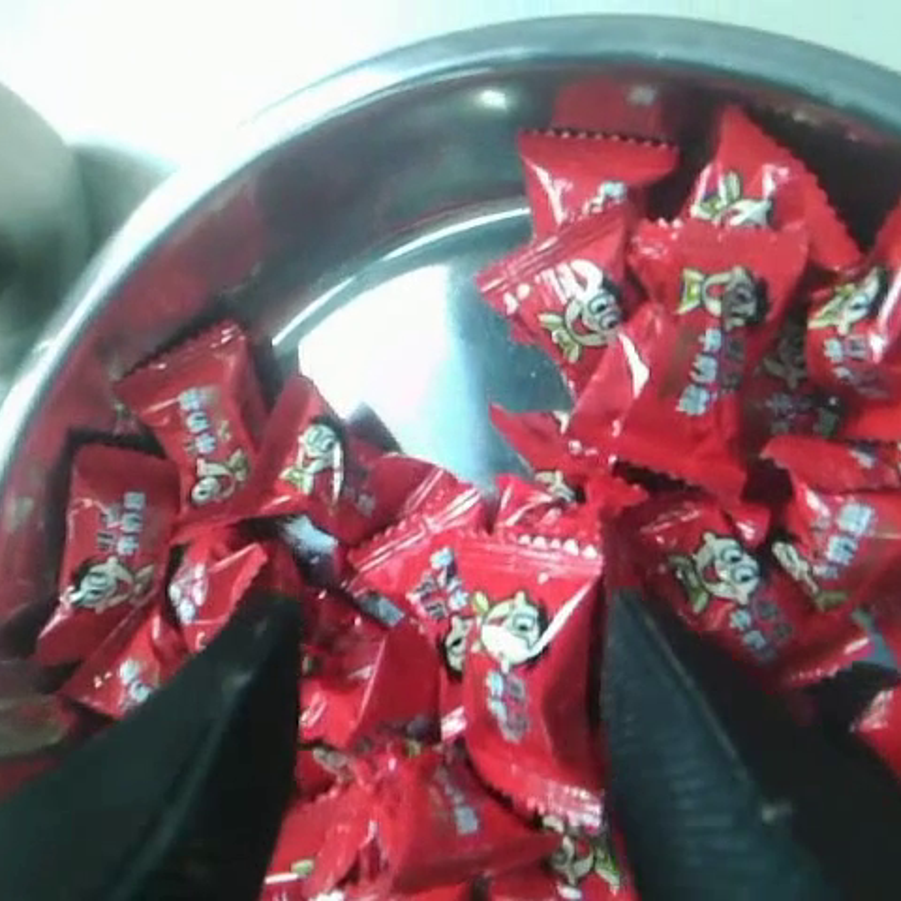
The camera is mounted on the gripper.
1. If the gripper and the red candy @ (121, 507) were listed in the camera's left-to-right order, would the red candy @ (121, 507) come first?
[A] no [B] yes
B
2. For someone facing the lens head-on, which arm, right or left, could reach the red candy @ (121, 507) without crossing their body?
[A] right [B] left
A
